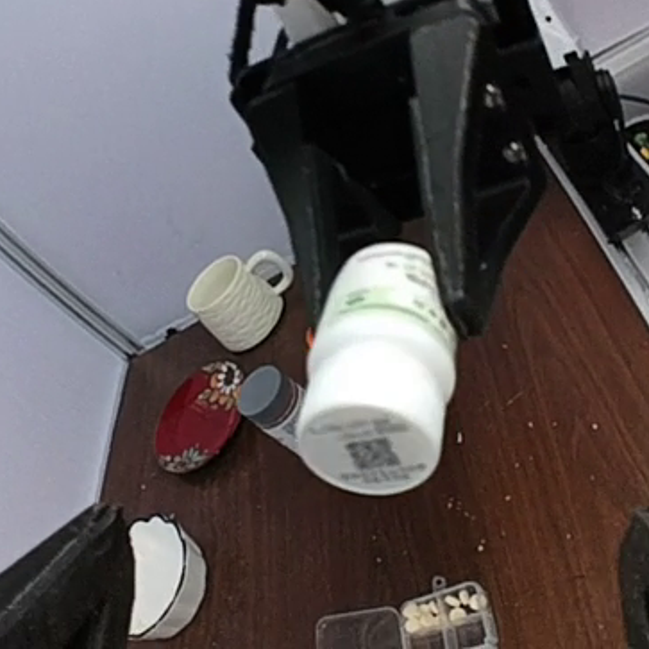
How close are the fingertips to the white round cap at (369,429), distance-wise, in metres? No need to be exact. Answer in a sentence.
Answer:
The distance separating the white round cap at (369,429) from the fingertips is 0.02 metres.
